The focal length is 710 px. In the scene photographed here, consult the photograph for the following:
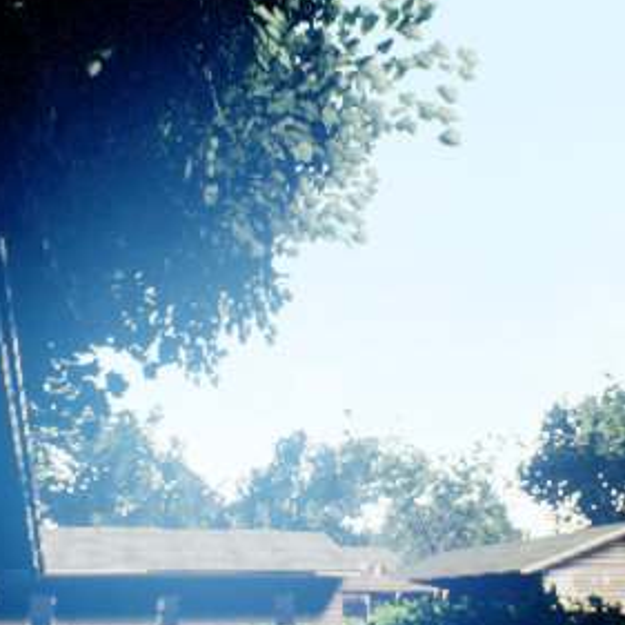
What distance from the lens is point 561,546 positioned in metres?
32.6

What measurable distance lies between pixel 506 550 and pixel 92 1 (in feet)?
120

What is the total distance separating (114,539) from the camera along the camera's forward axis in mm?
31940

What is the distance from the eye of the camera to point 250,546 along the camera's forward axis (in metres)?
32.6

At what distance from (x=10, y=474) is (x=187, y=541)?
26002 mm

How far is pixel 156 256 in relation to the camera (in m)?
10.7

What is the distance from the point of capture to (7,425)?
731cm

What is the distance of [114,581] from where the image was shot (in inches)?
1124

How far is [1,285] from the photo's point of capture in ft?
19.8

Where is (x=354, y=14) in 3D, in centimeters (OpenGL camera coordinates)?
(88, 624, -1601)

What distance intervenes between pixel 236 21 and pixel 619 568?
31129mm

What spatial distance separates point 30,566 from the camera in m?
9.94

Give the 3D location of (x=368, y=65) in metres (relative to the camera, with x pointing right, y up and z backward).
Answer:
(1.19, 5.27, -16.25)

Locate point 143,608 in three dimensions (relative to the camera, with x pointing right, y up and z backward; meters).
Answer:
(-7.09, -12.42, -28.43)

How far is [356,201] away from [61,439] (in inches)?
441

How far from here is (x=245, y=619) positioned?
29.3 metres

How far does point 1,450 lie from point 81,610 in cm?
2339
